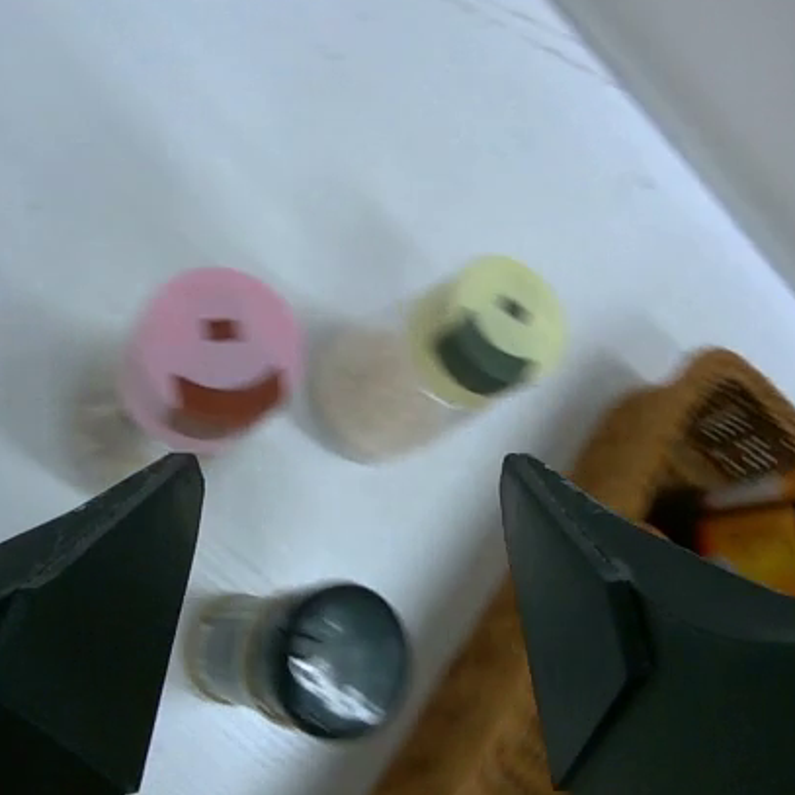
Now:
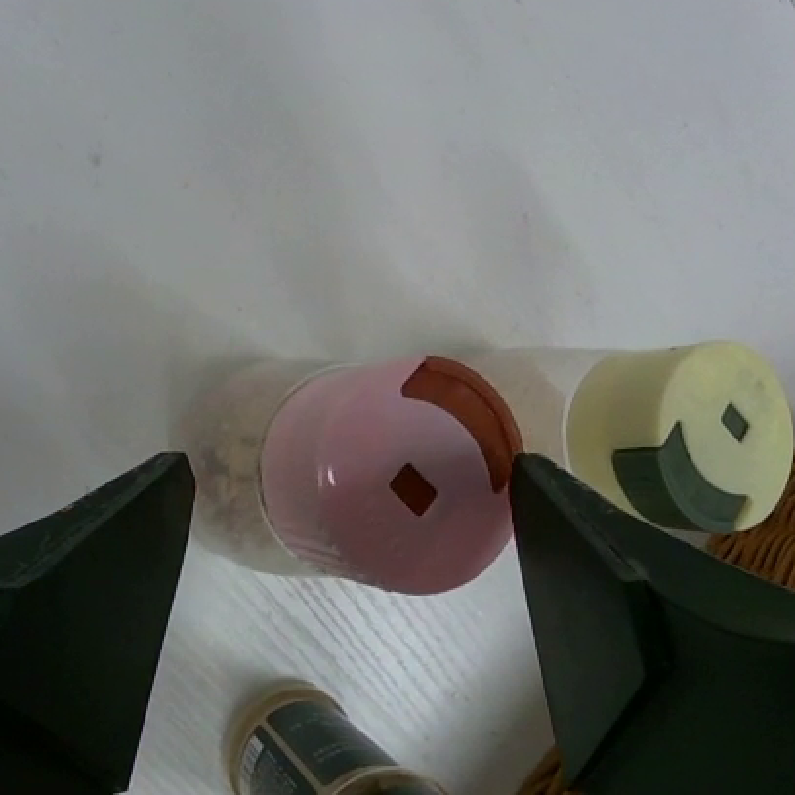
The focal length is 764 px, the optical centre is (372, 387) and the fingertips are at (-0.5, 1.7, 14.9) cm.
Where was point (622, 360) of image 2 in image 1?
[433, 286]
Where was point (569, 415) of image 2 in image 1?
[408, 334]
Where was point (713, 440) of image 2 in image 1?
[498, 321]
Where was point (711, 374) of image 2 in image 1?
[489, 277]
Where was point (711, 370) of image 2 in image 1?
[489, 275]
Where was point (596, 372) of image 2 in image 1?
[419, 298]
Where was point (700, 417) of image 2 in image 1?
[483, 304]
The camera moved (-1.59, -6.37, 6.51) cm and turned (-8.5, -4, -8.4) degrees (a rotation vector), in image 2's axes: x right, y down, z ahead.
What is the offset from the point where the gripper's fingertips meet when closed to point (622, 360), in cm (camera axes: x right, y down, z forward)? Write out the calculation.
Match in image 1: (433, 286)
Lens distortion: small
Without the rotation = (433, 286) rotated by (8.5, 4, 8.4) degrees = (513, 181)
Shift in y = 181 - 360 = -179 px
Pixels from centre = 181 - 387 = -206 px
Depth = (focal length · move down - pixels from centre · move ahead) / shift = (764 · (-6.37) - (-206) · 6.51) / (-179) = (-4866.68 - (-1341.06)) / (-179) = -3525.62 / (-179) = 19.7 cm
Right of the camera = (x - centre x) · depth / focal length = (622 - 372) · 19.7 / 764 = 6.4 cm
Down from the camera = (y - centre y) · depth / focal length = (360 - 387) · 19.7 / 764 = -0.7 cm
Offset = (right, down, depth) - fingertips = (6.4, -0.7, 19.7) - (-0.5, 1.7, 14.9) = (6.9, -2.4, 4.8) cm
Between the fingers? no
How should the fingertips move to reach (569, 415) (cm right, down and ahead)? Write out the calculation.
Match in image 1: (408, 334)
Lens distortion: small
Without the rotation = (408, 334) rotated by (8.5, 4, 8.4) degrees = (479, 228)
Shift in y = 228 - 415 = -187 px
Pixels from centre = 228 - 387 = -159 px
Depth = (focal length · move down - pixels from centre · move ahead) / shift = (764 · (-6.37) - (-159) · 6.51) / (-187) = (-4866.68 - (-1035.09)) / (-187) = -3831.59 / (-187) = 20.5 cm
Right of the camera = (x - centre x) · depth / focal length = (569 - 372) · 20.5 / 764 = 5.3 cm
Down from the camera = (y - centre y) · depth / focal length = (415 - 387) · 20.5 / 764 = 0.8 cm
Offset = (right, down, depth) - fingertips = (5.3, 0.8, 20.5) - (-0.5, 1.7, 14.9) = (5.8, -0.9, 5.6) cm
Between the fingers? no
